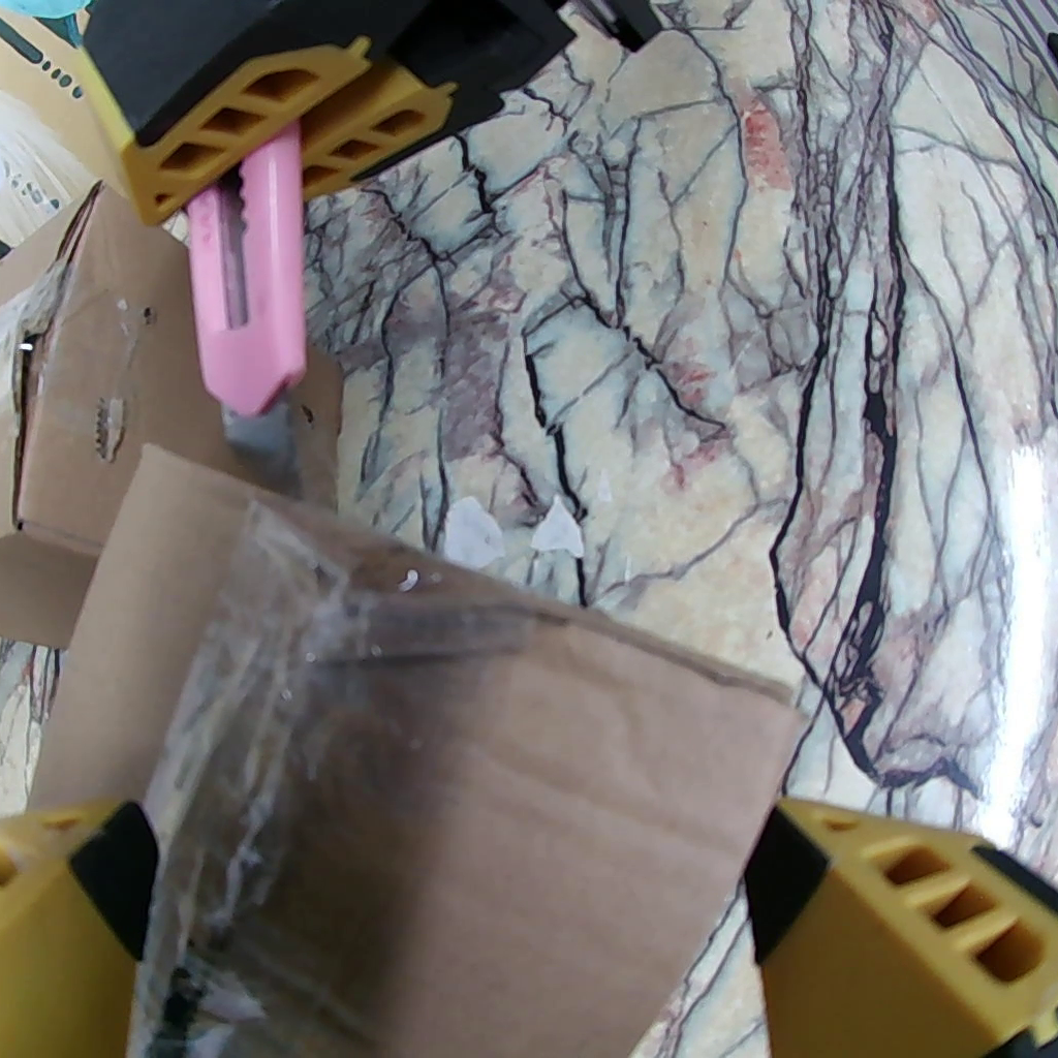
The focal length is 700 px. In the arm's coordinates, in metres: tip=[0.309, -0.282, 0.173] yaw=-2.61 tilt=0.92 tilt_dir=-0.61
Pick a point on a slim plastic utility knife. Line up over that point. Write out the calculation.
Slim plastic utility knife: pixel (249, 279)
Where the gripper would land: (414, 825)
Offset right in the picture ≈ -0.024 m
Offset up in the picture ≈ 0.089 m
Picture right, in the arm's axes = (cos(yaw), sin(yaw)) = (cos(-2.61), sin(-2.61)) = (-0.862, -0.507)
Picture up, in the arm's axes = (-sin(yaw), cos(yaw)) = (0.507, -0.862)
Move = offset right * picture right + offset up * picture up = -0.024 * (-0.862, -0.507) + 0.089 * (0.507, -0.862) = (0.066, -0.065) m
Goal = tip + move = (0.309, -0.282) + (0.066, -0.065) = (0.375, -0.347) m
Distance to move = sqrt(0.066^2 + (-0.065)^2) = 0.093 m
Lined up already (within 0.02 m)? 0.093 >= 0.02, so no
